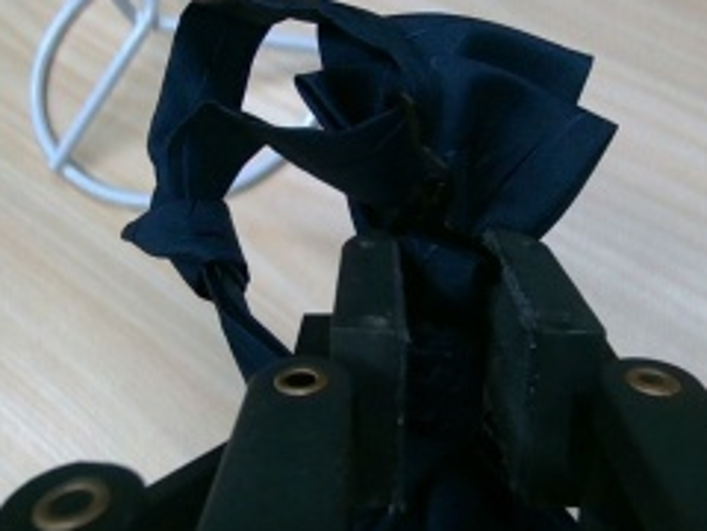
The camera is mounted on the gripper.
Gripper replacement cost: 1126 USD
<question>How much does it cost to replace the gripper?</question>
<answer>Replacing the gripper costs 1126 USD.</answer>
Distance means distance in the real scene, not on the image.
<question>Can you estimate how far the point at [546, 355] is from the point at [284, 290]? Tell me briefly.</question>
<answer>Estimated: 16.8 cm.</answer>
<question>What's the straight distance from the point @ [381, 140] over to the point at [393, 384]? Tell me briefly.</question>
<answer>approx 4.0 cm</answer>
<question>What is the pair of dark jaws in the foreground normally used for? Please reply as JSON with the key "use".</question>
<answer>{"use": "gripping and holding objects"}</answer>
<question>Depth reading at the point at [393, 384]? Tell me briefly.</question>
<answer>About 7.6 cm from the camera.</answer>
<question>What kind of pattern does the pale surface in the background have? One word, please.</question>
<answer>Woodgrain</answer>
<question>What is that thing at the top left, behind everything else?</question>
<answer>A round white wire frame</answer>
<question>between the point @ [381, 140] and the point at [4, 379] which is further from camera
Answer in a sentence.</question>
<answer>My answer is the point at [4, 379].</answer>
